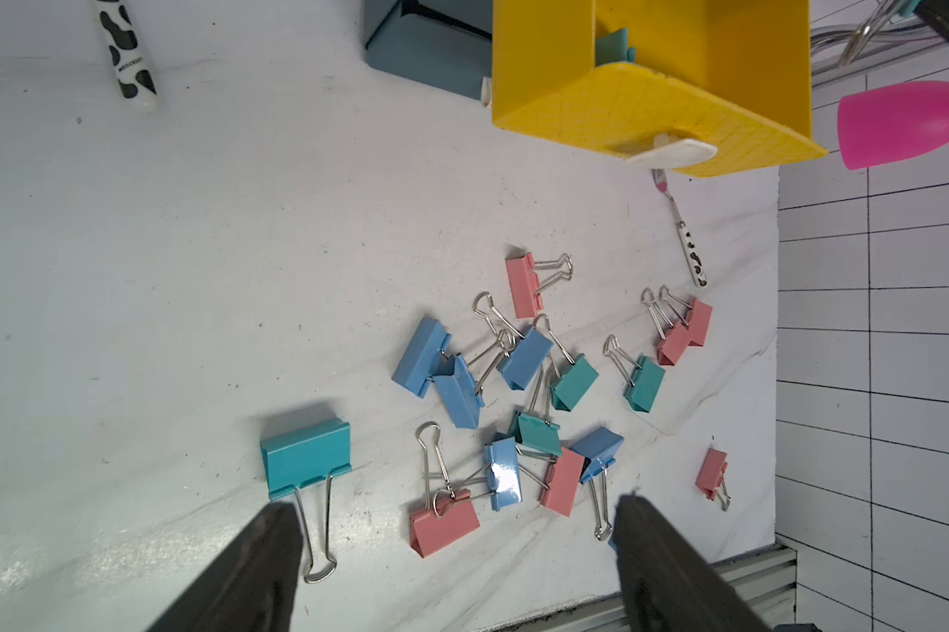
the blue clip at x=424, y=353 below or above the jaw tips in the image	above
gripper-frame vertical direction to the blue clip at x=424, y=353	down
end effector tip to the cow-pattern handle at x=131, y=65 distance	26.9 cm
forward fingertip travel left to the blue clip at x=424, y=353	20.6 cm
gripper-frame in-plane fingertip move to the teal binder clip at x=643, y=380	right: 21.0 cm, down: 22.4 cm
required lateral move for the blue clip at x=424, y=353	left
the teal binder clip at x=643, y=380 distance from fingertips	43.2 cm
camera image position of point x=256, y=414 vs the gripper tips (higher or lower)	higher
